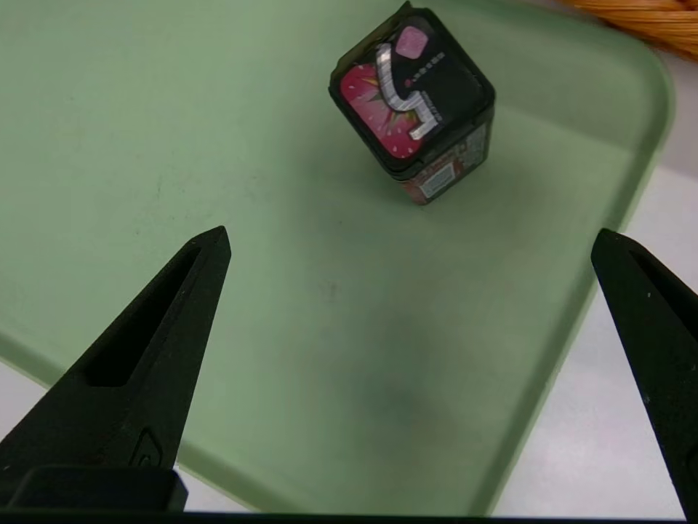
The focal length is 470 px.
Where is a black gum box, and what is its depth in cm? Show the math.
Position in the image: (411, 92)
Edges: (367, 144), (471, 60)
Size in the image = √((471 - 367)² + (144 - 60)²) = 134 px
Real size ≈ 4.1 cm
Depth = focal length · real size / size in the image = 470 · 4.1 / 134 = 14.4 cm
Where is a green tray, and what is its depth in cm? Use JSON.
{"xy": [130, 124], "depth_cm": 26.0}
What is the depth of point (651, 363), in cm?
9.2
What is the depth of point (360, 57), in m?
0.15
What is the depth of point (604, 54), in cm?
21.0
